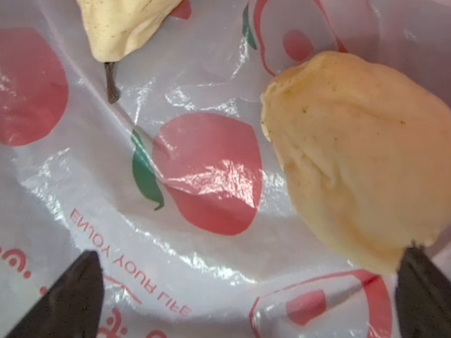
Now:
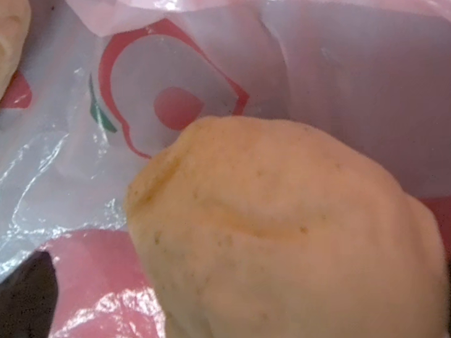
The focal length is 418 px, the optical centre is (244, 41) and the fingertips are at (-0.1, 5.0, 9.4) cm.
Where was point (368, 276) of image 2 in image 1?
[441, 153]
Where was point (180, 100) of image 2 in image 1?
[300, 41]
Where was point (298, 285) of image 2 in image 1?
[398, 148]
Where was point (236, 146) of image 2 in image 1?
[361, 68]
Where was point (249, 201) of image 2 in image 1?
[372, 98]
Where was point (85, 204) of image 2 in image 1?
[216, 95]
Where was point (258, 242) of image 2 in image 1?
[376, 120]
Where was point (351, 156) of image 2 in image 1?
[429, 93]
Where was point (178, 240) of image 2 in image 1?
[322, 111]
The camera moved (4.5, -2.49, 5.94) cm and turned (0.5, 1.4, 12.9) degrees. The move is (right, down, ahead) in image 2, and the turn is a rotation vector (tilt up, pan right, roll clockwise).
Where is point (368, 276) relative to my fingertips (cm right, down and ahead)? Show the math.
Match in image 1: (441, 153)
Lens distortion: small
With the camera's turn undone = (441, 153) rotated by (-0.5, -1.4, -12.9) degrees = (449, 110)
Disparity in y = 110 - 276 = -166 px
Pixels from centre = 110 - 41 = 69 px
Depth = (focal length × move down - pixels from centre × move ahead) / disparity = (418 × (-2.49) - 69 × 5.94) / (-166) = (-1040.82 - 409.86) / (-166) = -1450.68 / (-166) = 8.7 cm
Right of the camera ≈ 2.6 cm
Down from the camera ≈ 4.6 cm
From the fingertips = (right, down, depth) - fingertips = (2.6, 4.6, 8.7) - (-0.1, 5.0, 9.4) = (2.7, -0.4, -0.7) cm
Between the fingers? maybe
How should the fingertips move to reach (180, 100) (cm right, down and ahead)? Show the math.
Match in image 1: (300, 41)
Lens distortion: small
With the camera's turn undone = (300, 41) rotated by (-0.5, -1.4, -12.9) degrees = (289, 33)
Disparity in x = 289 - 180 = 109 px
Pixels from centre = 289 - 244 = 45 px
Depth = (focal length × move right - pixels from centre × move ahead) / disparity = (418 × 4.5 - 45 × 5.94) / 109 = (1881 - 267.3) / 109 = 1613.7 / 109 = 14.8 cm
Right of the camera = (x - centre x) × depth / focal length = (180 - 244) × 14.8 / 418 = -2.3 cm
Down from the camera = (y - centre y) × depth / focal length = (100 - 41) × 14.8 / 418 = 2.1 cm
From the fingertips = (right, down, depth) - fingertips = (-2.3, 2.1, 14.8) - (-0.1, 5.0, 9.4) = (-2.2, -2.9, 5.4) cm
Between the fingers? no
